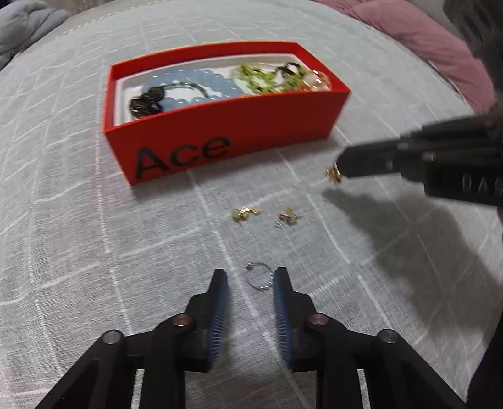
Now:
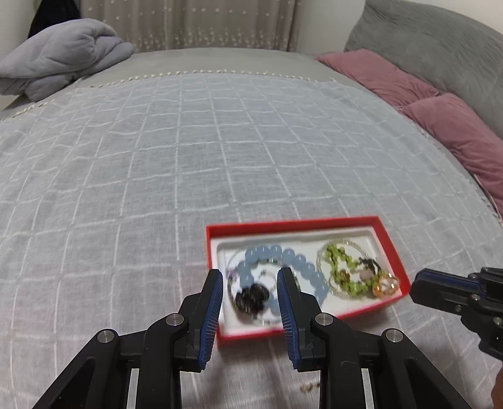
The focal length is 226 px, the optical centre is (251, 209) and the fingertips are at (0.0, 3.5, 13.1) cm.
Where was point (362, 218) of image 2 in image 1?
[279, 44]
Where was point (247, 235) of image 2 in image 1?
[154, 67]
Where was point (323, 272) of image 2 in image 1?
[238, 85]
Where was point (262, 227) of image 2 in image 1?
[168, 59]
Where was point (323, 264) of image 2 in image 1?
[238, 80]
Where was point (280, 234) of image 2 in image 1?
[189, 64]
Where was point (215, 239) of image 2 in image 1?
[120, 79]
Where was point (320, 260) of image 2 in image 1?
[234, 76]
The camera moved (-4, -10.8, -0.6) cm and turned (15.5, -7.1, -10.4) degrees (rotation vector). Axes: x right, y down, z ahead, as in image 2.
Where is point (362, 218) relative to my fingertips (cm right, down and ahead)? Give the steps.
Match in image 1: (279, 44)
Lens distortion: too large to triangulate
Depth by eye ~ 21.2 cm
Right of the camera ~ 11.4 cm
Down from the camera ~ 1.0 cm
From the fingertips = (right, down, depth) - fingertips = (11.4, 1.0, 21.2) - (0.0, 3.5, 13.1) = (11.4, -2.5, 8.1) cm
Between the fingers? no
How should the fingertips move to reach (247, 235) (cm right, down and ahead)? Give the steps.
Match in image 1: (154, 67)
Lens distortion: too large to triangulate
Depth by eye ~ 19.7 cm
Right of the camera = (x - centre x) * depth / focal length = (247 - 251) * 19.7 / 226 = -0.3 cm
Down from the camera = (y - centre y) * depth / focal length = (235 - 209) * 19.7 / 226 = 2.3 cm
From the fingertips = (right, down, depth) - fingertips = (-0.3, 2.3, 19.7) - (0.0, 3.5, 13.1) = (-0.3, -1.2, 6.6) cm
Between the fingers? no
